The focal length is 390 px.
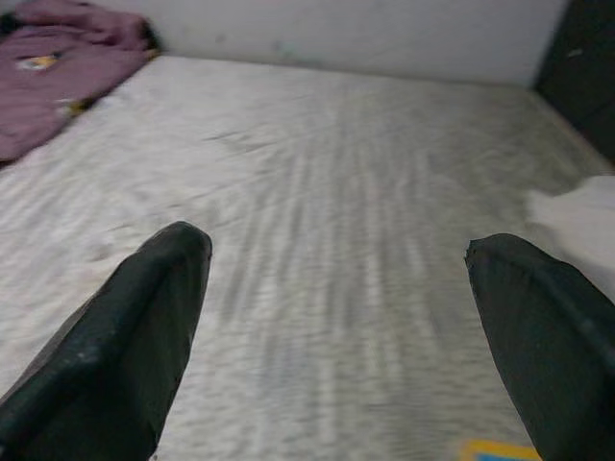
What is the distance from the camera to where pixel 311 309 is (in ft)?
1.805

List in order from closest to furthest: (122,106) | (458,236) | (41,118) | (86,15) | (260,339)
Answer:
(260,339), (458,236), (41,118), (122,106), (86,15)

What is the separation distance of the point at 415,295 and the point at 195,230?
1.760 feet

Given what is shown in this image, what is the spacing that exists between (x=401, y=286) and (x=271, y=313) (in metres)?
0.202

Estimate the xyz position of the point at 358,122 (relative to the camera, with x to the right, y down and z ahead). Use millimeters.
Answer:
(130, -271, 1024)

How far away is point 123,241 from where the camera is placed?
632 millimetres

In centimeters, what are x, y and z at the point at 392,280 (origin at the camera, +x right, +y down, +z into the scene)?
(12.9, 8.4, 60.5)

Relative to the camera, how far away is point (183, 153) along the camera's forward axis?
33.40 inches

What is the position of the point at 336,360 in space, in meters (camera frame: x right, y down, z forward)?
(0.035, 0.169, 0.492)

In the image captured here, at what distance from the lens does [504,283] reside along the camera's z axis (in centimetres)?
8.6

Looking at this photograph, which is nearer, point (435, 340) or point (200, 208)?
point (435, 340)

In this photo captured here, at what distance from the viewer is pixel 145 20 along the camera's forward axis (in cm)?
123.0

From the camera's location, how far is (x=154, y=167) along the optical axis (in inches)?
31.46

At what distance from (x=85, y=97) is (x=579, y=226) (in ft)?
3.607

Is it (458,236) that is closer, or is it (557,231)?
(557,231)

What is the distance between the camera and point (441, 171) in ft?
2.849

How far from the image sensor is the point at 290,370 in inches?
18.79

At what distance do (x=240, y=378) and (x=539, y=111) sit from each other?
115.9 cm

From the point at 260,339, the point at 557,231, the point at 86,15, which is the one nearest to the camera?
the point at 260,339

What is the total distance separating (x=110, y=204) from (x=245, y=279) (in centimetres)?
31.0

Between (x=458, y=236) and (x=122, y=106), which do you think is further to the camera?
(x=122, y=106)

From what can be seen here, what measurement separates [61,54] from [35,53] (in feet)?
0.231

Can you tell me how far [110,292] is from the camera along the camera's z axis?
0.217 feet
